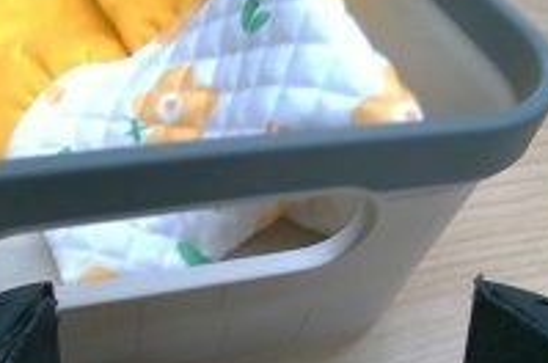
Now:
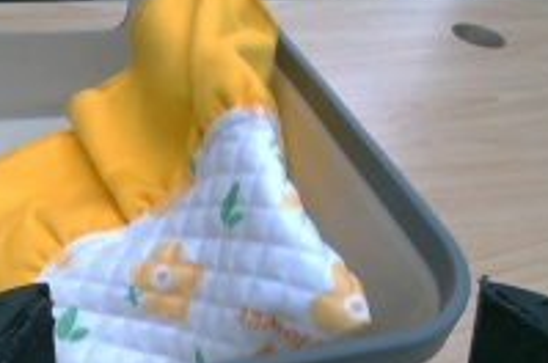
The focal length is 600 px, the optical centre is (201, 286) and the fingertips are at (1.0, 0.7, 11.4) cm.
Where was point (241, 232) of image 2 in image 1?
[266, 36]
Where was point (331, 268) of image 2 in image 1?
[379, 71]
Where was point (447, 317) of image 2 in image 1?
[532, 107]
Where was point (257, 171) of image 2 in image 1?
out of view
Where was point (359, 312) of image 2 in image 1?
[412, 118]
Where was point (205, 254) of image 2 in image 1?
[221, 73]
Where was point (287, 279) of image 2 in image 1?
[324, 83]
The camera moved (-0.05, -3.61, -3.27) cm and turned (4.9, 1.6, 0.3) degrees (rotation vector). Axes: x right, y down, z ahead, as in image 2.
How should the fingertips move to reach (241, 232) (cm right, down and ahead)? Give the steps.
Same point in image 1: (266, 36)
Lens distortion: small
Corrected for the turn = (266, 36) rotated by (-4.9, -1.6, -0.3) degrees = (246, 95)
Disparity in y = 95 - 232 = -137 px
Pixels from centre = 95 - 286 = -191 px
Depth = (focal length * move down - pixels from centre * move ahead) / disparity = (600 * (-3.61) - (-191) * (-3.27)) / (-137) = (-2166 - 624.57) / (-137) = -2790.57 / (-137) = 20.4 cm
Right of the camera = (x - centre x) * depth / focal length = (241 - 201) * 20.4 / 600 = 1.4 cm
Down from the camera = (y - centre y) * depth / focal length = (232 - 286) * 20.4 / 600 = -1.8 cm
Offset = (right, down, depth) - fingertips = (1.4, -1.8, 20.4) - (1.0, 0.7, 11.4) = (0.4, -2.5, 9.0) cm
Between the fingers? no
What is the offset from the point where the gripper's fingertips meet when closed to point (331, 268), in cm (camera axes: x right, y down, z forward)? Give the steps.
Same point in image 1: (379, 71)
Lens distortion: small
Corrected for the turn = (379, 71) rotated by (-4.9, -1.6, -0.3) degrees = (356, 128)
Disparity in y = 128 - 268 = -140 px
Pixels from centre = 128 - 286 = -158 px
Depth = (focal length * move down - pixels from centre * move ahead) / disparity = (600 * (-3.61) - (-158) * (-3.27)) / (-140) = (-2166 - 516.66) / (-140) = -2682.66 / (-140) = 19.2 cm
Right of the camera = (x - centre x) * depth / focal length = (331 - 201) * 19.2 / 600 = 4.2 cm
Down from the camera = (y - centre y) * depth / focal length = (268 - 286) * 19.2 / 600 = -0.6 cm
Offset = (right, down, depth) - fingertips = (4.2, -0.6, 19.2) - (1.0, 0.7, 11.4) = (3.2, -1.3, 7.8) cm
Between the fingers? no
